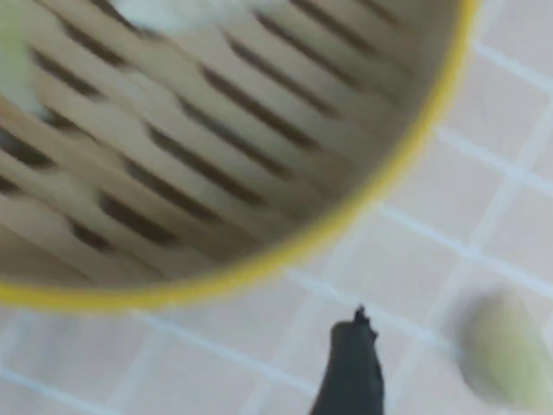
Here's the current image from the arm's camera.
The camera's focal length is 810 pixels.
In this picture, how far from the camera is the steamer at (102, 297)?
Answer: 24.4 cm.
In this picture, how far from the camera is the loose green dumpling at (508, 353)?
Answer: 32.7 cm.
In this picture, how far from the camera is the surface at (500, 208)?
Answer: 32.9 cm.
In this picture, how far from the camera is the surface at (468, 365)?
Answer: 32.9 cm.
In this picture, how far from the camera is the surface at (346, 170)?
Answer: 27.9 cm.
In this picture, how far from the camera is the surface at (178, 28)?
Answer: 27.0 cm.
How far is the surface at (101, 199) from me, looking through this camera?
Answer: 27.6 cm.
